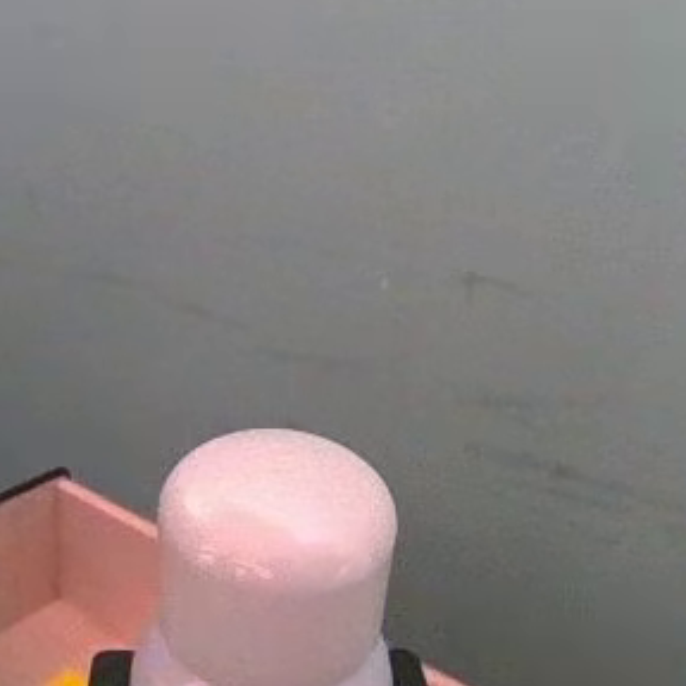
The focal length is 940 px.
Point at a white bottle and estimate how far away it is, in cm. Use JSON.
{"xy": [260, 670], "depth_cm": 12.5}
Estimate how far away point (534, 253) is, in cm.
30.2
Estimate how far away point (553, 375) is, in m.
0.311
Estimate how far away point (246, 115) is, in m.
0.358
